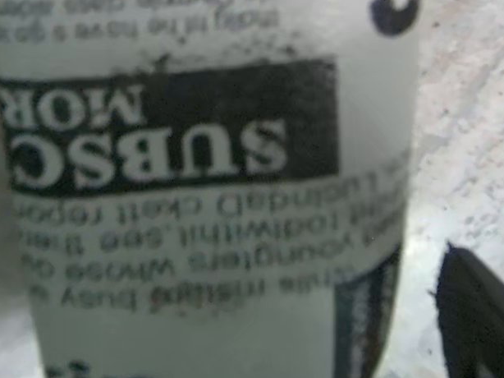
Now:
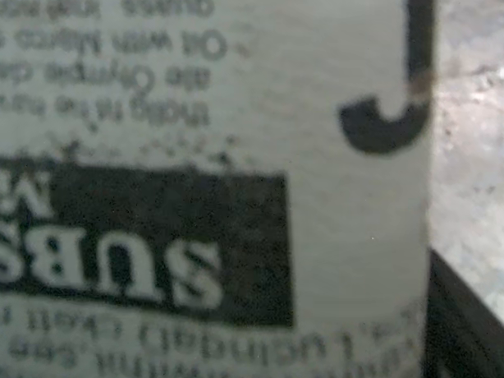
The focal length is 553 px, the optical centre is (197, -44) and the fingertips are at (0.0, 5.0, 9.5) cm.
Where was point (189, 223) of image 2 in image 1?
[261, 106]
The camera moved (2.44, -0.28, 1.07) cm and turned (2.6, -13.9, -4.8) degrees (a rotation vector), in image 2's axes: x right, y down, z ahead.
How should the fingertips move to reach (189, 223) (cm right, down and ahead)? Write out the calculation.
In image 1: (261, 106)
Lens distortion: small
With the camera's turn undone = (261, 106) rotated by (-2.6, 13.9, 4.8) degrees = (390, 154)
Parallax in x = 390 - 189 = 201 px
Pixels from centre = 390 - 197 = 193 px
Depth = (focal length * move right - pixels from centre * move ahead) / parallax = (553 * 2.44 - 193 * 1.07) / 201 = (1349.32 - 206.51) / 201 = 1142.81 / 201 = 5.7 cm
Right of the camera = (x - centre x) * depth / focal length = (189 - 197) * 5.7 / 553 = -0.1 cm
Down from the camera = (y - centre y) * depth / focal length = (223 - (-44)) * 5.7 / 553 = 2.8 cm
From the fingertips = (right, down, depth) - fingertips = (-0.1, 2.8, 5.7) - (0.0, 5.0, 9.5) = (-0.1, -2.2, -3.8) cm
Between the fingers? no
